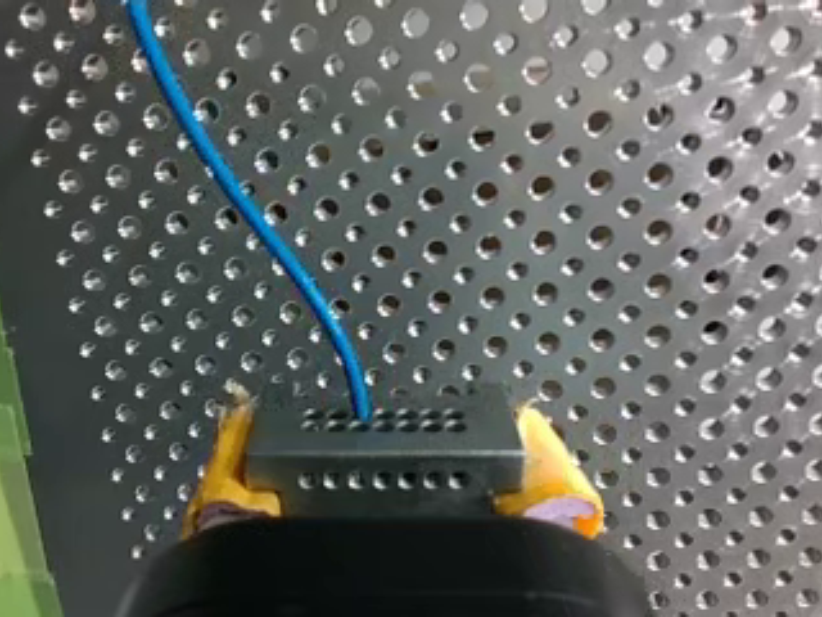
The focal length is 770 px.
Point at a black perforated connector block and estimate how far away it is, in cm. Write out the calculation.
Position in the image: (422, 461)
Endpoints: (250, 451), (522, 451)
Span in the image = 522 - 250 = 272 px
Physical span ≈ 4.4 cm
Distance from the camera = focal length × physical span / span in the image = 770 × 4.4 / 272 = 12.5 cm
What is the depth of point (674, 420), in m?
0.305
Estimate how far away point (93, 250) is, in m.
0.313
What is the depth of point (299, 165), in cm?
29.0
